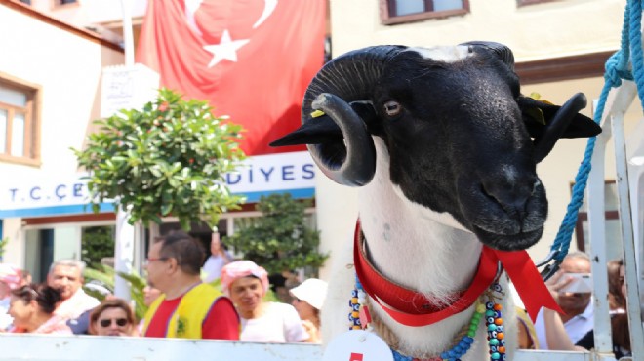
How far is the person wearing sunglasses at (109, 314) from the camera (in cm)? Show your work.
Opposite edges: (89, 319), (135, 319)
Actual span ~ 31.2 cm
Span in pixels = 135 - 89 = 46 px
Focal length ~ 580 px
Distance from the camera = focal length * actual span / span in pixels = 580 * 31.2 / 46 = 393.4 cm
